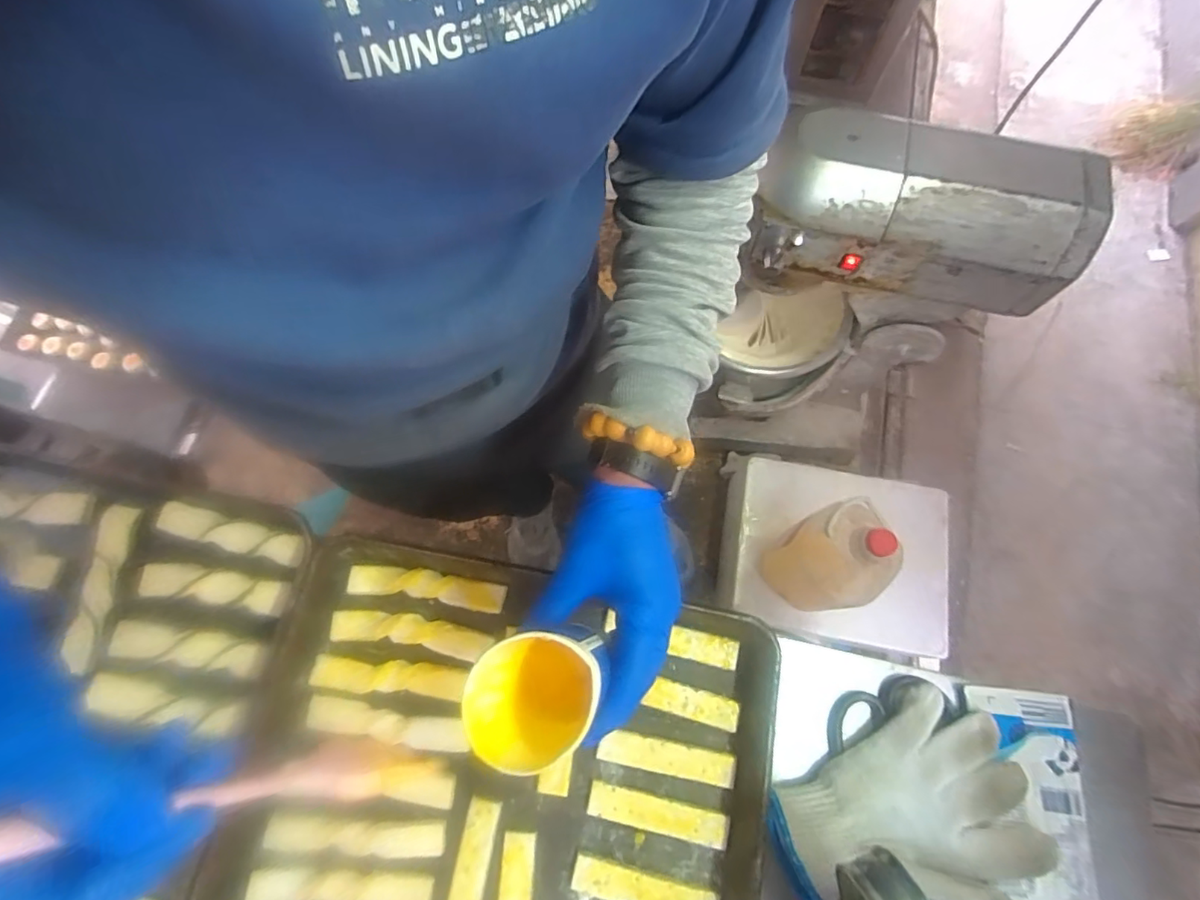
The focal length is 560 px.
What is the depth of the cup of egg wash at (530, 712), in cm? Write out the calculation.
Endpoints: (530, 630), (530, 775)
Physical size ≈ 8.3 cm
Apparent size = 775 - 630 = 145 px
Distance = focal length · physical size / apparent size = 560 · 8.3 / 145 = 32.1 cm
